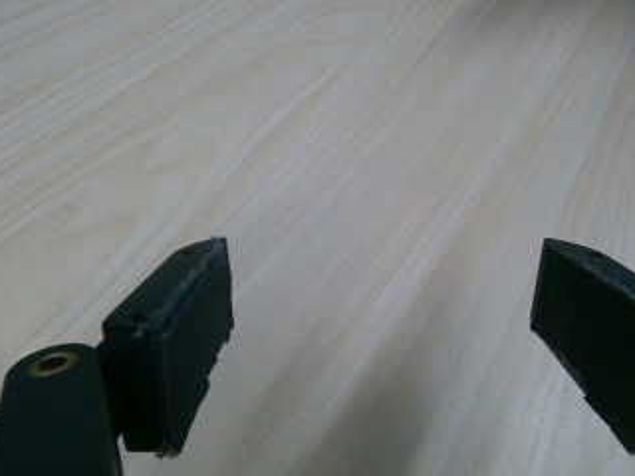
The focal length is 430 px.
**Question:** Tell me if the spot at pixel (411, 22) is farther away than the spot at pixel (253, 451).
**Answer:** Yes

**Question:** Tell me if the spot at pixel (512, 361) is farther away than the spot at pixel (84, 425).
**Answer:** Yes

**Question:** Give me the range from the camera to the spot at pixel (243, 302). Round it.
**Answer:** 0.14 m

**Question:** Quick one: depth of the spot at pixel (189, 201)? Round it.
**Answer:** 0.16 m

